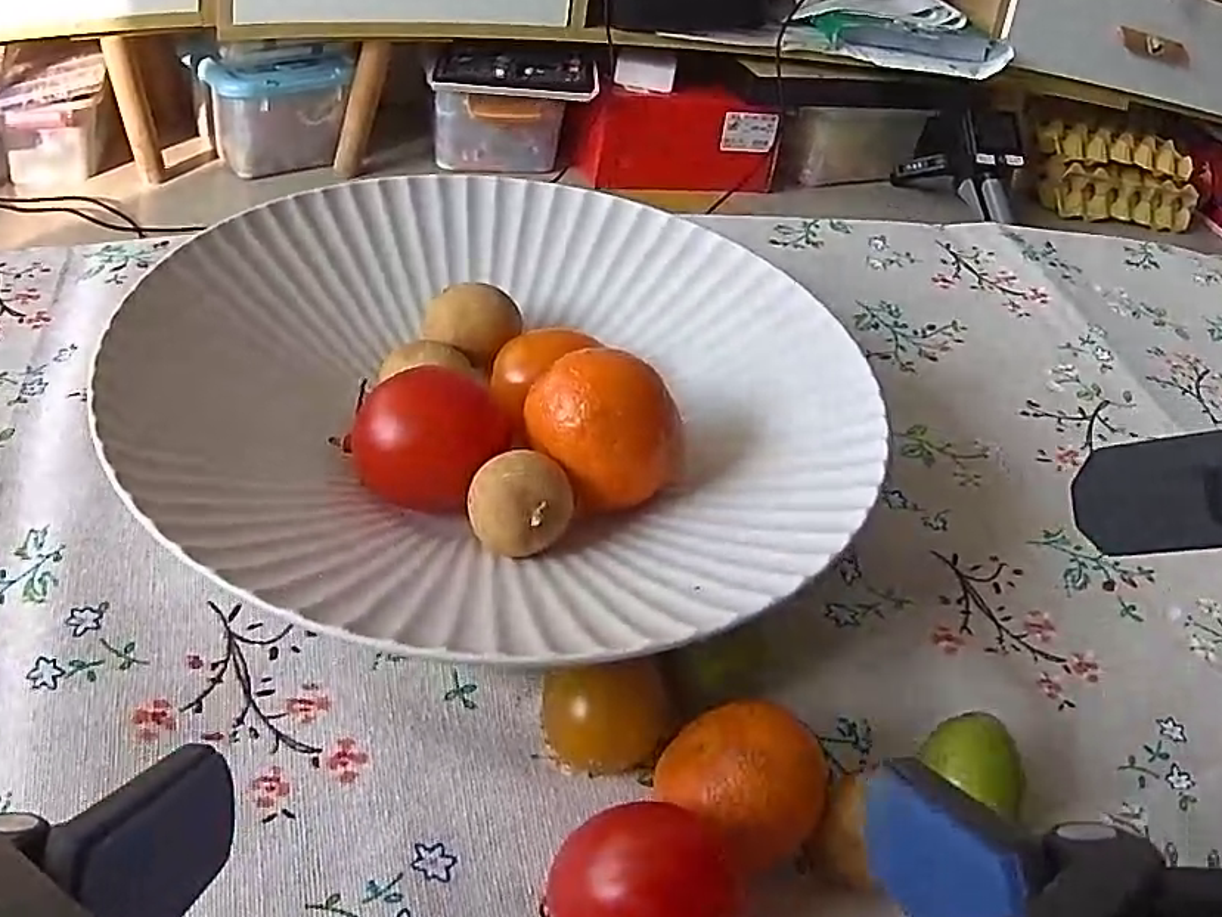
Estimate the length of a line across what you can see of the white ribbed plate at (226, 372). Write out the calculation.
Actual span ≈ 20.1 cm
Edges: (92, 386), (888, 455)
Span in pixels = sqrt((888 - 92)^2 + (455 - 386)^2) = 799 px
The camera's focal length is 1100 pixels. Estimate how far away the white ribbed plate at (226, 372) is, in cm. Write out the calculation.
Distance from the camera = focal length * actual span / span in pixels = 1100 * 20.1 / 799 = 27.7 cm
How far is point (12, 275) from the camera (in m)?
0.369
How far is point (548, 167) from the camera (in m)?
1.242
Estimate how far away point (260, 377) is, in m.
0.300
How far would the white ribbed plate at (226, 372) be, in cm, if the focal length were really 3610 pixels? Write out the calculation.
Distance from the camera = focal length * actual span / span in pixels = 3610 * 20.1 / 799 = 90.8 cm
